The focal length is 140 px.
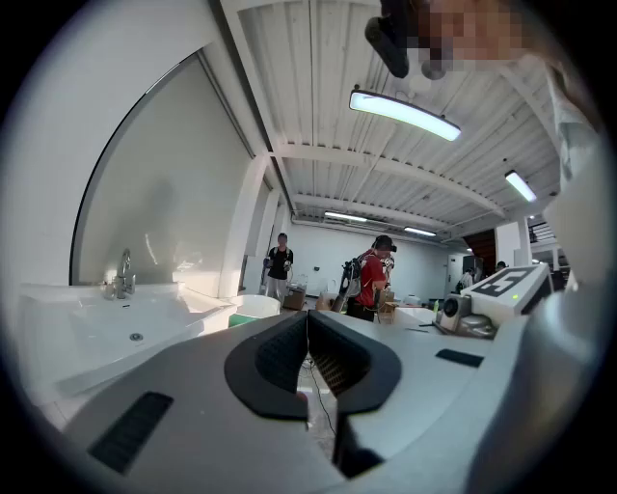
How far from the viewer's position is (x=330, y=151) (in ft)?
6.22

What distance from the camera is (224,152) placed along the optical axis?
1.24 metres

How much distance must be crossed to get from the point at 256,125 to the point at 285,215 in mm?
2470

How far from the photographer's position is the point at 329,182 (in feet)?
9.51

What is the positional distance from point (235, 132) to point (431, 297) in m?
6.84

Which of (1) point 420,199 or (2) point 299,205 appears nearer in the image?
(1) point 420,199

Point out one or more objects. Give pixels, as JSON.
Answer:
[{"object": "sink", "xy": [97, 324]}]

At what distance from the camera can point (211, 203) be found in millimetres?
1250

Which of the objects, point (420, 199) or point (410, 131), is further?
point (420, 199)

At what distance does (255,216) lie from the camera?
2.43 m

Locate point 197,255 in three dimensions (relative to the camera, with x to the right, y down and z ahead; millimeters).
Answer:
(-1028, 95, 1162)

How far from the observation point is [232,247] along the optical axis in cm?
167.0

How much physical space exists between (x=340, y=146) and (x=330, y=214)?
203.3 cm

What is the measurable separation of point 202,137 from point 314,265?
398.1cm

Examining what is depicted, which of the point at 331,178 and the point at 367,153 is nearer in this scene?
the point at 367,153

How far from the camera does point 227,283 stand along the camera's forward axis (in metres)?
1.61

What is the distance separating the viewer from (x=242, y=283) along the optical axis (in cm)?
247.8

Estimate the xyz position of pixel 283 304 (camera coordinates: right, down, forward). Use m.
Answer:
(-0.535, 1.349, 3.130)
